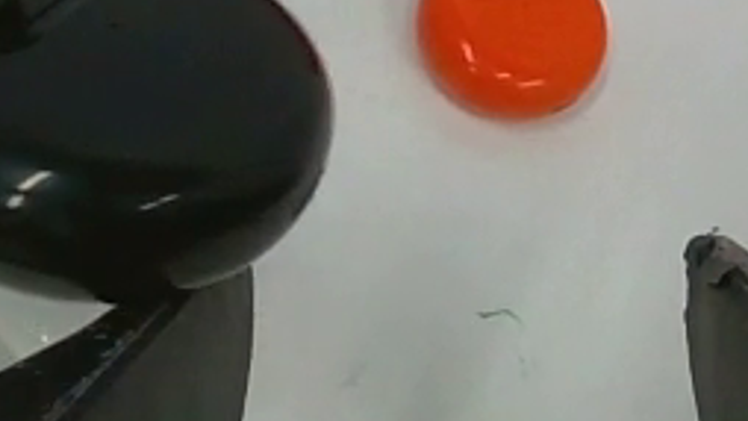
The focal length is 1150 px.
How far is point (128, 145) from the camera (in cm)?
11.1
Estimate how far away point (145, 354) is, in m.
0.10
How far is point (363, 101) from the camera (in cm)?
28.3
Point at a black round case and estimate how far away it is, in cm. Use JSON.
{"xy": [116, 119], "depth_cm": 11.2}
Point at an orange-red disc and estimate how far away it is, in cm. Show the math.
Pixel: (513, 25)
Opposite edges: (416, 27), (608, 27)
Apparent size = 608 − 416 = 192 px
Actual size ≈ 4.8 cm
Depth = focal length × actual size ÷ apparent size = 1150 × 4.8 ÷ 192 = 28.8 cm
